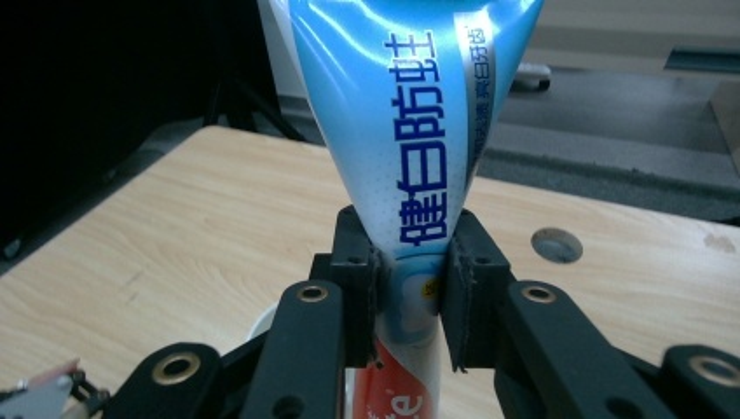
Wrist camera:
How far from the camera would you say the point at (234, 325) is?
approximately 350 mm
What's the camera's distance to the point at (657, 79)?
approximately 1860 mm
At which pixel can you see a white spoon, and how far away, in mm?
no white spoon in view
camera to the toothpaste tube at (411, 157) distance pls
approximately 74 mm
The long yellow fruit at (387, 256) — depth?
can't see any long yellow fruit
